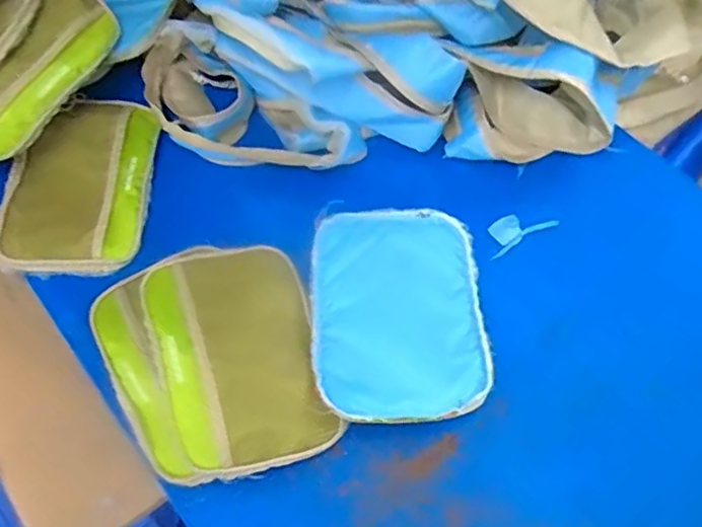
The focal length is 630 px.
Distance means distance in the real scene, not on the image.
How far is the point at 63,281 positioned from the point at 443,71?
0.39m

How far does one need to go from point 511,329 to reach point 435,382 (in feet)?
0.31

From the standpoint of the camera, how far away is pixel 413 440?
1.661 feet

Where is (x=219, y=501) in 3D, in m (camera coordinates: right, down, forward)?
(-0.100, 0.181, 0.480)

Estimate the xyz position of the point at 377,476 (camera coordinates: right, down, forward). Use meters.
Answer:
(0.021, 0.167, 0.493)

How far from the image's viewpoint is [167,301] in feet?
1.69

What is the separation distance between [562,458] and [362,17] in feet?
1.41

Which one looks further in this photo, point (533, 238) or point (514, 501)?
point (533, 238)

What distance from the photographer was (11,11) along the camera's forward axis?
1.781 ft

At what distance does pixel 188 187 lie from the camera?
2.080 feet

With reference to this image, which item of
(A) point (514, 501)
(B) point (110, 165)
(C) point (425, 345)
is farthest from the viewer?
(B) point (110, 165)

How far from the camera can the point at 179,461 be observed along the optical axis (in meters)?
0.48

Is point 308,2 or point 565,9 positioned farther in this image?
point 308,2

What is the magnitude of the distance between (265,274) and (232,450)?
14.9 cm

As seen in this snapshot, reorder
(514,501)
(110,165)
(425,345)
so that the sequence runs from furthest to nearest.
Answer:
1. (110,165)
2. (425,345)
3. (514,501)

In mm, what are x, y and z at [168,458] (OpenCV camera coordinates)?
(-139, 149, 481)

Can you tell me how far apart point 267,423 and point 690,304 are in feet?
1.27

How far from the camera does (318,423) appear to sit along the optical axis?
0.49m

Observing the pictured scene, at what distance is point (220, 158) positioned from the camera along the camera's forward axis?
2.053 ft

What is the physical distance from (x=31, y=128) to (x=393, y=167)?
343mm

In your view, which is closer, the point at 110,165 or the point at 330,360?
the point at 330,360

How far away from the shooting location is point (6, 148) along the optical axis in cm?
56.8

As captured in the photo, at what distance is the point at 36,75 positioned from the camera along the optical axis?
56.4cm
